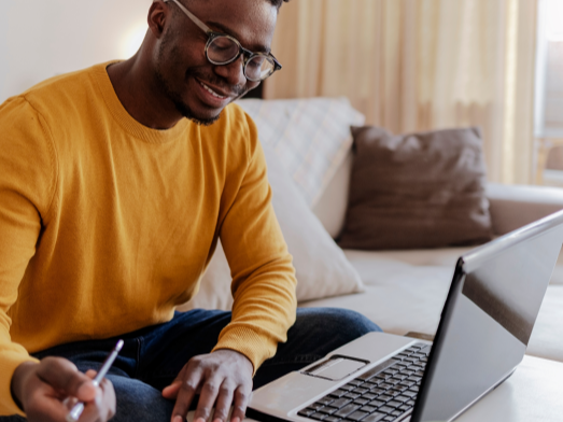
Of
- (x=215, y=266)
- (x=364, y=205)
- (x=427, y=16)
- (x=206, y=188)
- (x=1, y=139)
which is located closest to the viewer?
(x=1, y=139)

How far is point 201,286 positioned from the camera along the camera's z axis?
1.59m

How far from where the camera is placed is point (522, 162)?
2893 mm

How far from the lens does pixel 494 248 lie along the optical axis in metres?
0.66

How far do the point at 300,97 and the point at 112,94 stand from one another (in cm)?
215

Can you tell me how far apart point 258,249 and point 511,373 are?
19.7 inches

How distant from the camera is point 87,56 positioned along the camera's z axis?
2210 mm

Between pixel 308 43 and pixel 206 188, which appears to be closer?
pixel 206 188

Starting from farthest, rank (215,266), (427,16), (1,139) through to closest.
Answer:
(427,16), (215,266), (1,139)

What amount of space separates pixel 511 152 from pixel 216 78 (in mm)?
2098

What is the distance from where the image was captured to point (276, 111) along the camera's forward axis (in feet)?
7.65

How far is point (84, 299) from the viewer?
43.1 inches

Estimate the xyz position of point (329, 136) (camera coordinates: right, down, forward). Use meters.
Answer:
(0.16, -0.25, 2.37)

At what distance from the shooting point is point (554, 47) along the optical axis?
3.12 metres

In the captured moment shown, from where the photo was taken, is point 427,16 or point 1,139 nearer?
point 1,139

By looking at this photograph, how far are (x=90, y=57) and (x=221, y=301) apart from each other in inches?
40.0

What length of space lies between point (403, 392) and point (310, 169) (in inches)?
56.1

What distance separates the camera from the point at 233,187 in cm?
129

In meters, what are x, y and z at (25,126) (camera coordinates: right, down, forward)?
(-0.35, -0.12, 1.00)

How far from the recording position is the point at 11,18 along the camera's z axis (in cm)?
198

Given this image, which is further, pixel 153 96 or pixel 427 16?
pixel 427 16

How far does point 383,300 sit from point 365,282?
20 cm

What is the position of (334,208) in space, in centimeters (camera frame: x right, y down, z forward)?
(17, -1, 230)
